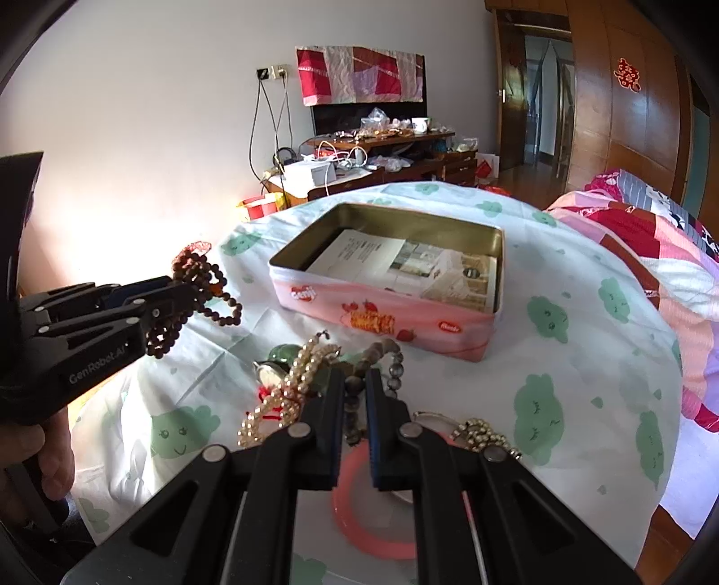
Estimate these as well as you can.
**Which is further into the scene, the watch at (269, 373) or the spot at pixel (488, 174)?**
The spot at pixel (488, 174)

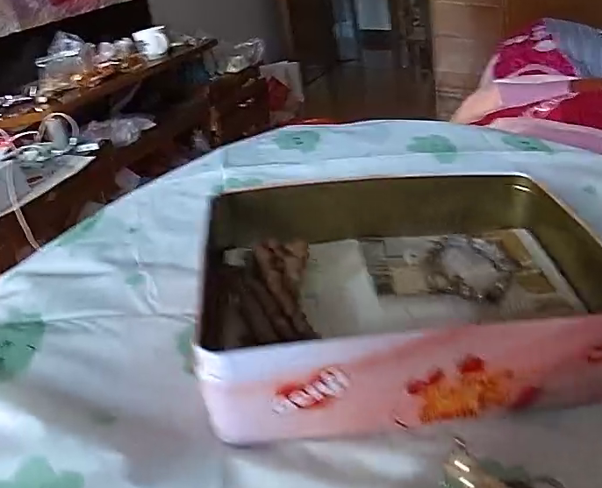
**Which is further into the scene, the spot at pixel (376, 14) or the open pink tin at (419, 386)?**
The spot at pixel (376, 14)

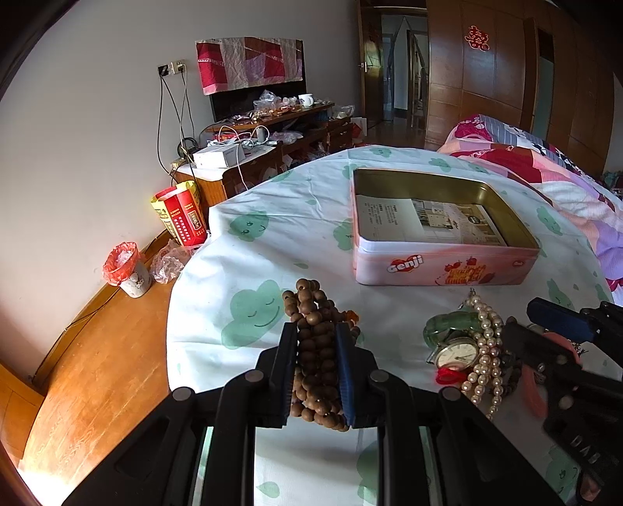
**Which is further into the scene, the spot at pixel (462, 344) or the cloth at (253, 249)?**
The cloth at (253, 249)

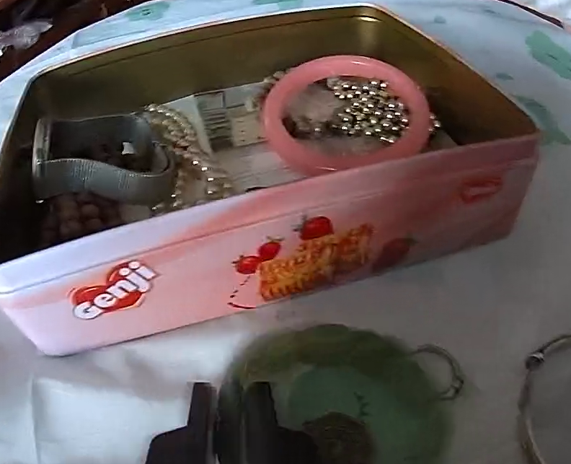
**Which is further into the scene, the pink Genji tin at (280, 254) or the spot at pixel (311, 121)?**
The spot at pixel (311, 121)

